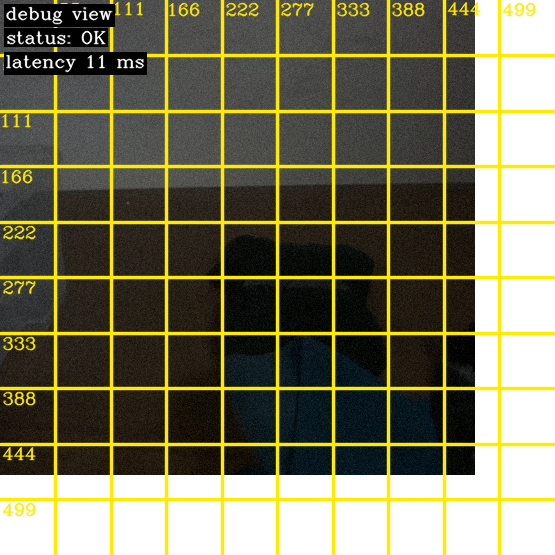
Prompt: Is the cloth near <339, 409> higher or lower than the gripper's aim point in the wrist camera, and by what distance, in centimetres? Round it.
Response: 9 cm down

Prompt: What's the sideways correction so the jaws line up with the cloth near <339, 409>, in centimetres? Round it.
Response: 7 cm to the right

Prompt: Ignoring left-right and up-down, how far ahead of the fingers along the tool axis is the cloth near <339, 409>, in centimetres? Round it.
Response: 8 cm

